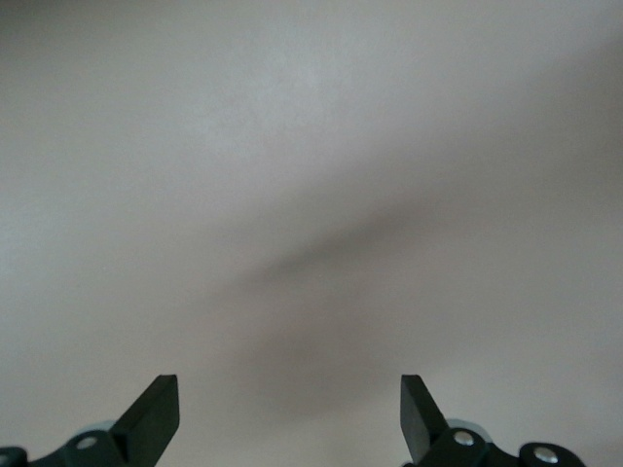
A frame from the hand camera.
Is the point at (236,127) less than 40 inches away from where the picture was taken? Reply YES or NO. YES.
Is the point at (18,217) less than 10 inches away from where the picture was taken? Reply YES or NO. NO.
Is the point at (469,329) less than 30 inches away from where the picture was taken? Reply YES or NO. YES.
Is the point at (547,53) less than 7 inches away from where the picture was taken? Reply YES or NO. NO.
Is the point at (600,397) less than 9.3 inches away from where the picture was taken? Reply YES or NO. NO.
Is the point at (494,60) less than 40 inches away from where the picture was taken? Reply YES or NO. YES.
